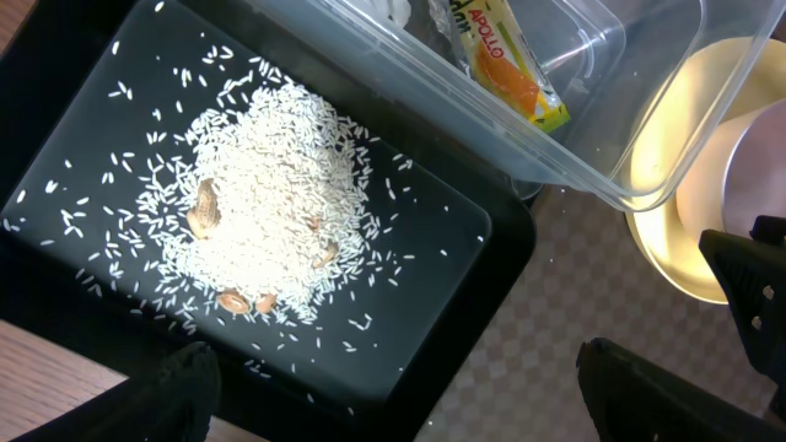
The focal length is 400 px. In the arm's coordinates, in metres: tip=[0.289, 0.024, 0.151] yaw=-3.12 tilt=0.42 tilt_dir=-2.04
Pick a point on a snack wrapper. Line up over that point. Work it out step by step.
Snack wrapper: pixel (506, 71)
Going straight down, the gripper lands at: (342, 254)
Offset right in the picture ≈ 0.097 m
Offset up in the picture ≈ 0.113 m
Picture right, in the arm's axes = (cos(yaw), sin(yaw)) = (cos(-3.12), sin(-3.12)) = (-1.000, -0.022)
Picture up, in the arm's axes = (-sin(yaw), cos(yaw)) = (0.022, -1.000)
Move = offset right × picture right + offset up × picture up = 0.097 × (-1.000, -0.022) + 0.113 × (0.022, -1.000) = (-0.095, -0.115) m
Goal = tip + move = (0.289, 0.024) + (-0.095, -0.115) = (0.194, -0.091) m
Length of the move = √((-0.095)² + (-0.115)²) = 0.149 m
Lined up to begin with (within 0.02 m)? 0.149 ≥ 0.02, so no
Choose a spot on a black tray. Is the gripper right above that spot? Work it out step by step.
Black tray: pixel (424, 333)
Going straight down, the gripper lands at: (342, 254)
Offset right in the picture ≈ 0.055 m
Offset up in the picture ≈ -0.055 m
Picture right, in the arm's axes = (cos(yaw), sin(yaw)) = (cos(-3.12), sin(-3.12)) = (-1.000, -0.022)
Picture up, in the arm's axes = (-sin(yaw), cos(yaw)) = (0.022, -1.000)
Move = offset right × picture right + offset up × picture up = 0.055 × (-1.000, -0.022) + (-0.055) × (0.022, -1.000) = (-0.056, 0.054) m
Goal = tip + move = (0.289, 0.024) + (-0.056, 0.054) = (0.233, 0.078) m
Length of the move = √((-0.056)² + 0.054²) = 0.078 m
Lined up (within 0.02 m)? 0.078 ≥ 0.02, so no
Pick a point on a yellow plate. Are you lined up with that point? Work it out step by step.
Yellow plate: pixel (669, 249)
Going straight down, the gripper lands at: (342, 254)
Offset right in the picture ≈ 0.237 m
Offset up in the picture ≈ -0.001 m
Picture right, in the arm's axes = (cos(yaw), sin(yaw)) = (cos(-3.12), sin(-3.12)) = (-1.000, -0.022)
Picture up, in the arm's axes = (-sin(yaw), cos(yaw)) = (0.022, -1.000)
Move = offset right × picture right + offset up × picture up = 0.237 × (-1.000, -0.022) + (-0.001) × (0.022, -1.000) = (-0.237, -0.004) m
Goal = tip + move = (0.289, 0.024) + (-0.237, -0.004) = (0.052, 0.020) m
Length of the move = √((-0.237)² + (-0.004)²) = 0.237 m
Lined up (within 0.02 m)? 0.237 ≥ 0.02, so no
